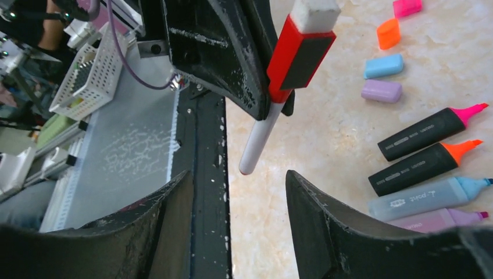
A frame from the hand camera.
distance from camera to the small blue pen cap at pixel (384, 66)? 30.0 cm
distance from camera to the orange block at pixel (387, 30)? 30.6 cm
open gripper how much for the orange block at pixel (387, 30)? 2.7 cm
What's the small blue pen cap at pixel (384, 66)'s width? 2.3 cm
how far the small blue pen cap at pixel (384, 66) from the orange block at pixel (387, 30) 4.7 cm
